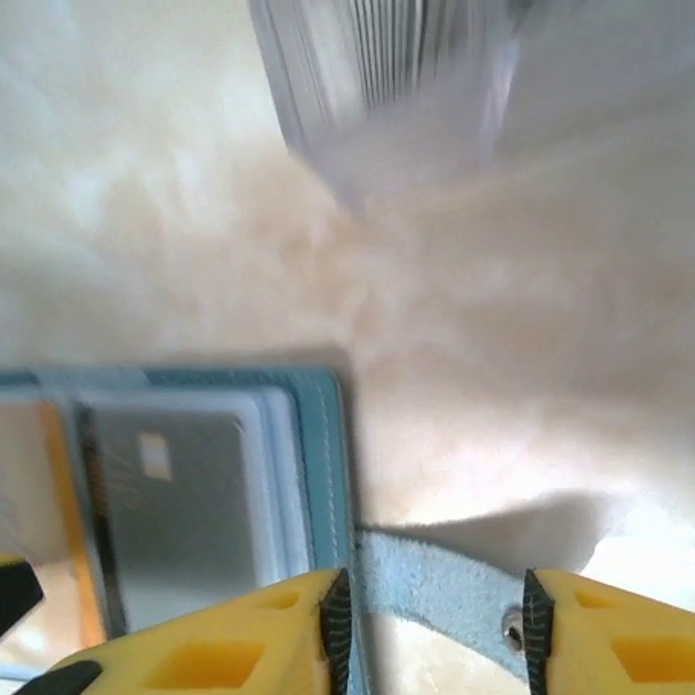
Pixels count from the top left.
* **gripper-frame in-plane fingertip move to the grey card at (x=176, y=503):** left by 65 millimeters, down by 23 millimeters
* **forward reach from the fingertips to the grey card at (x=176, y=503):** 52 millimeters
